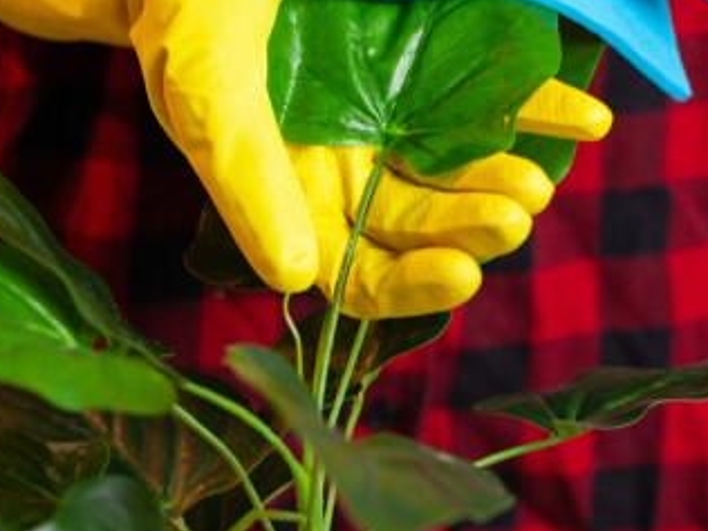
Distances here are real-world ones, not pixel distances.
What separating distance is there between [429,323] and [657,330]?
1.17 ft

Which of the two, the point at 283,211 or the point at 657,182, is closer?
the point at 283,211

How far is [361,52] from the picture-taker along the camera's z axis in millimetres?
625

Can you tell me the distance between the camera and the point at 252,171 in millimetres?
652

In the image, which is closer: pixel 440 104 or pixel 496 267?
pixel 440 104

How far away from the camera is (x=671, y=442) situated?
37.7 inches

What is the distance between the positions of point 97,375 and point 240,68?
233mm

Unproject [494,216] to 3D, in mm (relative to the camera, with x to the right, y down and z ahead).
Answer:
(44, -16, 651)

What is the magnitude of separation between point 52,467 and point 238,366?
0.36ft

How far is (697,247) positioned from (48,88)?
0.31m

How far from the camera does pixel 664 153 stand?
0.94 m

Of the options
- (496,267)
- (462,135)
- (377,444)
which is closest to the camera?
(377,444)

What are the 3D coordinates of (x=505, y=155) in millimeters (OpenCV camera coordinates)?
(48, -35, 658)

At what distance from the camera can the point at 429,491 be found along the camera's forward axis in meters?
0.44

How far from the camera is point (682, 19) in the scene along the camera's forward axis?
933 mm

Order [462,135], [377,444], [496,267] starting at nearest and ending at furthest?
[377,444], [462,135], [496,267]

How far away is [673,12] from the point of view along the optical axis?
93 centimetres

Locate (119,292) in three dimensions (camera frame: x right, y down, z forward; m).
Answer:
(-0.10, 0.01, 0.92)

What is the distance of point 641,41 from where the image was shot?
0.69m

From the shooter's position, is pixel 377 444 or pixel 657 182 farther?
pixel 657 182

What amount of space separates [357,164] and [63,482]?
205 millimetres

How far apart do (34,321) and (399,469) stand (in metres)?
0.11

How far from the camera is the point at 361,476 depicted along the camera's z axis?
43 centimetres
